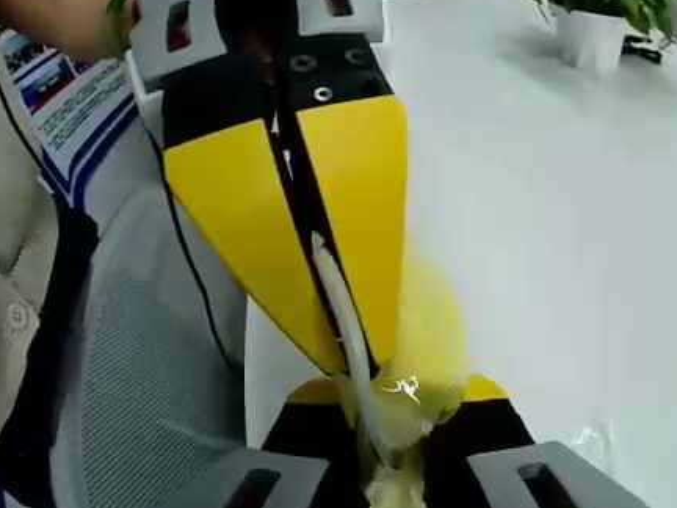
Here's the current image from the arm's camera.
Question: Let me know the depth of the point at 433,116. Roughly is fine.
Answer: 474 mm.

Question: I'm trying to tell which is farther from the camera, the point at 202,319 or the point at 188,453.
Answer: The point at 202,319.

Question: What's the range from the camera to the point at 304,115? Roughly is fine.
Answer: 68 mm.

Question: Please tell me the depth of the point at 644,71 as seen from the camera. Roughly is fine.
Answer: 380 mm.

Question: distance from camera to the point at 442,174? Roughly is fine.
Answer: 387 mm.

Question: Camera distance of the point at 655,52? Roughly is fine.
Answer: 372 mm.

